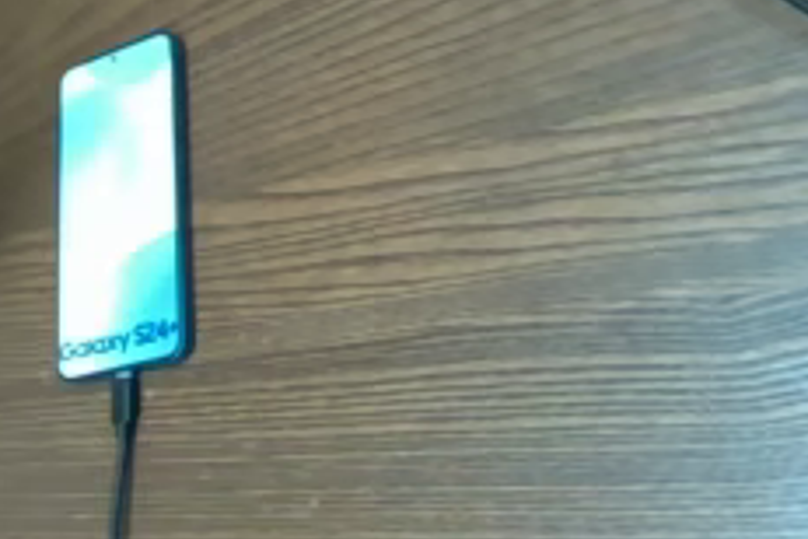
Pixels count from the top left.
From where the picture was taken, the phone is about 0.543 metres away.
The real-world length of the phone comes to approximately 0.156 metres.
